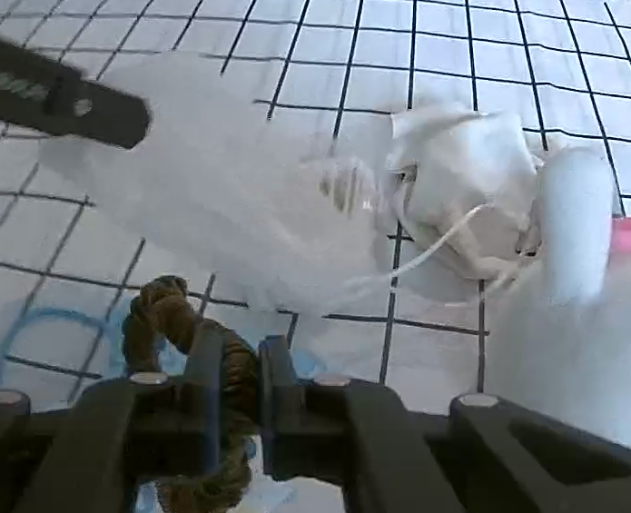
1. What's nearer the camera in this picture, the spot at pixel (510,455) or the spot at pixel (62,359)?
the spot at pixel (510,455)
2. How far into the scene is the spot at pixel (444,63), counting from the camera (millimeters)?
411 millimetres
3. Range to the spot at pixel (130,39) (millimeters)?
435 millimetres
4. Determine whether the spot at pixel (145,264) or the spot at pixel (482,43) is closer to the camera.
the spot at pixel (145,264)
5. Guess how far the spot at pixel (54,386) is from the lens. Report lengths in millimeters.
252 millimetres
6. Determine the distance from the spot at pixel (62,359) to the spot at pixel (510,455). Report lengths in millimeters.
225 millimetres
